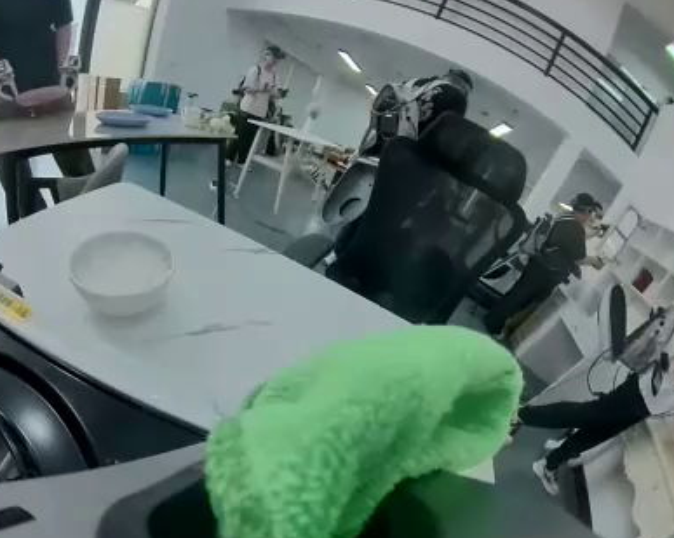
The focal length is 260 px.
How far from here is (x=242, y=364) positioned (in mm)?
225

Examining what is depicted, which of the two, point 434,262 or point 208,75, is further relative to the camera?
point 208,75

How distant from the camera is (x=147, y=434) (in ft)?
0.423

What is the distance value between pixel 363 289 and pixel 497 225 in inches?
19.39

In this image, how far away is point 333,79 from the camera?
468.7 centimetres

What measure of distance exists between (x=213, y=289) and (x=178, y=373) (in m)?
0.119

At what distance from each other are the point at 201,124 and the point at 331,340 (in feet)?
4.610

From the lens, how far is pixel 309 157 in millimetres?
4072

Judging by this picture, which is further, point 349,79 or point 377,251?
point 349,79

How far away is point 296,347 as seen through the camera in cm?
27.6

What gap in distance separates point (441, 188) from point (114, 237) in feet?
2.878

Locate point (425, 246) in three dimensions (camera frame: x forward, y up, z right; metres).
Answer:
(0.896, 0.078, 0.297)

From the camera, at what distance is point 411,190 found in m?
0.872

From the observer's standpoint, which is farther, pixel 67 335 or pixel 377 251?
pixel 377 251

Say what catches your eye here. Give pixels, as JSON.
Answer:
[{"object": "cloth", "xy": [338, 467]}]

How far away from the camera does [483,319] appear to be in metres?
2.876

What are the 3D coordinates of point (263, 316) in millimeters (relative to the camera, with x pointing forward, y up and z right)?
(289, -53, -83)

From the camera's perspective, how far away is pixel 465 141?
0.795 m
